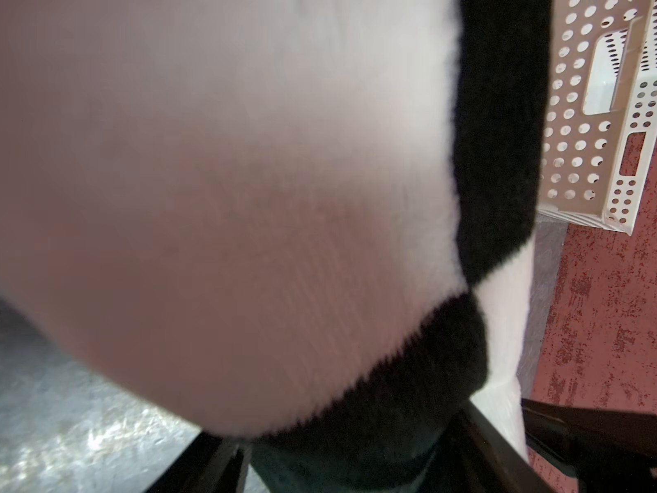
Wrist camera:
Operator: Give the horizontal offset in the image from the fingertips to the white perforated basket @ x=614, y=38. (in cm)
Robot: 24.8 to the right
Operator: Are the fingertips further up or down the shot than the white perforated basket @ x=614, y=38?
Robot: down
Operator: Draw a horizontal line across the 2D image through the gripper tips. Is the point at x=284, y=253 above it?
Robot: yes
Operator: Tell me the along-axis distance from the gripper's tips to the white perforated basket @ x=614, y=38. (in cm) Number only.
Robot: 24.6
